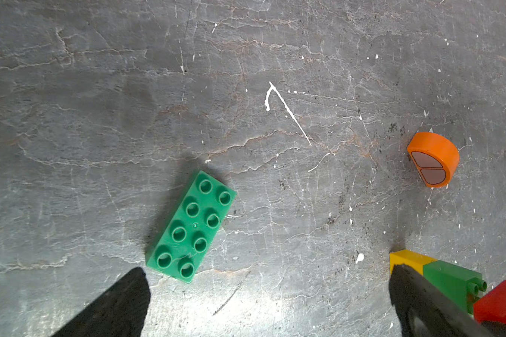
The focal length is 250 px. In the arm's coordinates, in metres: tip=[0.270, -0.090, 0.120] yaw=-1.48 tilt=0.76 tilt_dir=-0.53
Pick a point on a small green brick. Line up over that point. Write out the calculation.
Small green brick: at (176, 255)
Going straight down, the gripper lands at: (209, 237)
Gap right in the image ≈ -0.020 m
Gap up in the image ≈ -0.009 m
Image right, in the arm's axes = (cos(yaw), sin(yaw)) = (cos(-1.48), sin(-1.48)) = (0.091, -0.996)
Image up, in the arm's axes = (-sin(yaw), cos(yaw)) = (0.996, 0.091)
Move = gap right × image right + gap up × image up = -0.020 × (0.091, -0.996) + (-0.009) × (0.996, 0.091) = (-0.011, 0.019) m
Target = tip + move = (0.270, -0.090) + (-0.011, 0.019) = (0.259, -0.071) m
Length of the move = √((-0.011)² + 0.019²) = 0.022 m
Lined up before moving (within 0.02 m)? 0.022 ≥ 0.02, so no
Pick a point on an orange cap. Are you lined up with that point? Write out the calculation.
Orange cap: at (433, 151)
Going straight down, the gripper lands at: (209, 237)
Gap right in the image ≈ 0.262 m
Gap up in the image ≈ 0.068 m
Image right, in the arm's axes = (cos(yaw), sin(yaw)) = (cos(-1.48), sin(-1.48)) = (0.091, -0.996)
Image up, in the arm's axes = (-sin(yaw), cos(yaw)) = (0.996, 0.091)
Move = gap right × image right + gap up × image up = 0.262 × (0.091, -0.996) + 0.068 × (0.996, 0.091) = (0.092, -0.255) m
Target = tip + move = (0.270, -0.090) + (0.092, -0.255) = (0.362, -0.345) m
Length of the move = √(0.092² + (-0.255)²) = 0.271 m
Lined up (within 0.02 m)? 0.271 ≥ 0.02, so no
